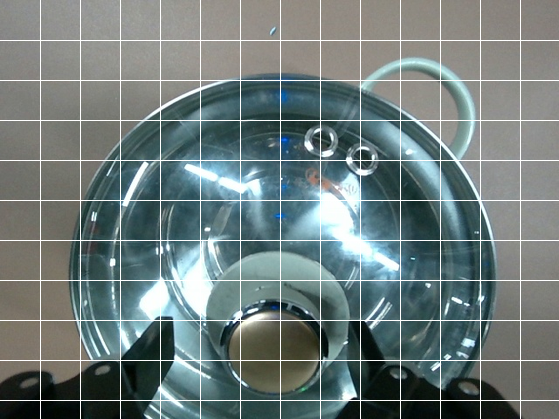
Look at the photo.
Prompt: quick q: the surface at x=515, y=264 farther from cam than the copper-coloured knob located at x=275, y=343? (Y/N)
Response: Y

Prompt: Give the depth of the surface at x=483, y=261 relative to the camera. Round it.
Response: 18cm

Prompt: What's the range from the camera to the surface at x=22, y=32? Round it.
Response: 29cm

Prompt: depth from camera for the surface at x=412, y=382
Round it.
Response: 10cm

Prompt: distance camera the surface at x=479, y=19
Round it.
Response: 28cm

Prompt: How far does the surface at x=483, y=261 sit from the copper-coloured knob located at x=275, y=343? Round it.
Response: 12cm

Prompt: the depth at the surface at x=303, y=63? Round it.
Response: 29cm

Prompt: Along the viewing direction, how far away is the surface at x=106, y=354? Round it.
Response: 20cm

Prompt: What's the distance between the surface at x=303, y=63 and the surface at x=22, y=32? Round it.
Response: 25cm

